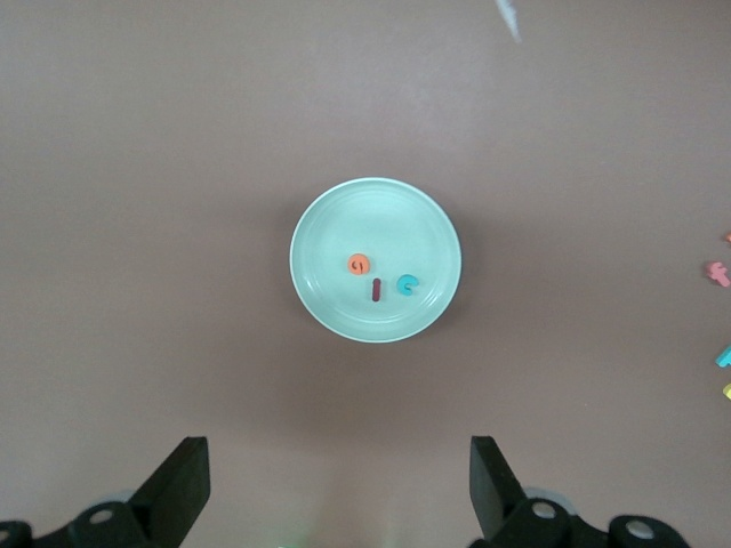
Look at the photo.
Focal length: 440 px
<question>My fingers need to get to the pale mint-green round plate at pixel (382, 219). Left or right, up or down, forward or back, by how much each? [millimeters]</question>
<answer>Should be 25mm right, 100mm up and 363mm forward.</answer>
